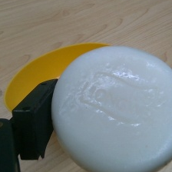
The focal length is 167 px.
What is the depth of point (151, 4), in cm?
32.5
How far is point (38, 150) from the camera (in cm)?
7.0
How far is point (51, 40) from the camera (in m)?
0.254
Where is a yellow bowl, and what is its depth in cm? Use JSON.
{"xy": [36, 72], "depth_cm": 17.2}
